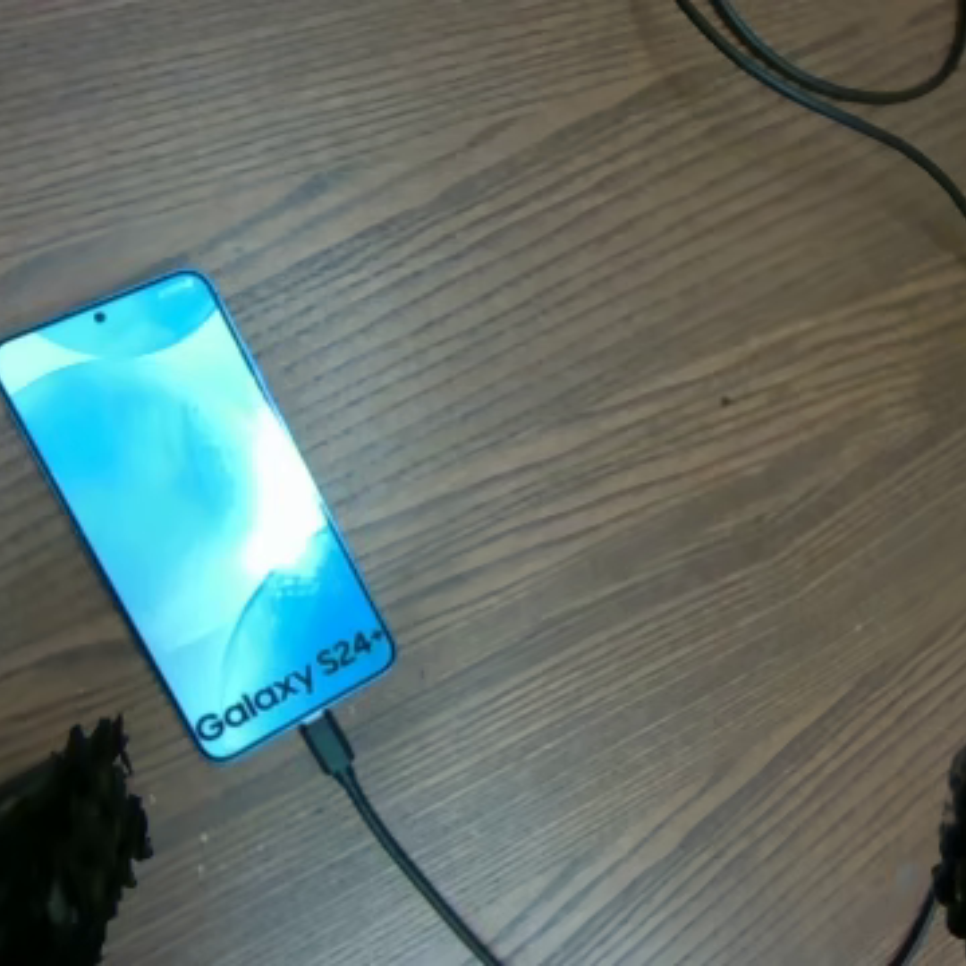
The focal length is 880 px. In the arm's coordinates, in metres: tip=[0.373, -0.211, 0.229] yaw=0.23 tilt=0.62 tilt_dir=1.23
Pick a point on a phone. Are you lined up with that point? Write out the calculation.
Phone: at (127, 379)
Spot straight below the gripper: (307, 614)
Offset right in the picture ~ -0.060 m
Offset up in the picture ~ 0.079 m
Picture right, in the arm's axes = (cos(yaw), sin(yaw)) = (cos(0.23), sin(0.23)) = (0.974, 0.228)
Picture up, in the arm's axes = (-sin(yaw), cos(yaw)) = (-0.228, 0.974)
Move = offset right * picture right + offset up * picture up = -0.060 * (0.974, 0.228) + 0.079 * (-0.228, 0.974) = (-0.076, 0.063) m
Goal = tip + move = (0.373, -0.211) + (-0.076, 0.063) = (0.297, -0.148) m
Length of the move = sqrt((-0.076)**2 + 0.063**2) = 0.099 m
Lined up (within 0.02 m)? 0.099 >= 0.02, so no
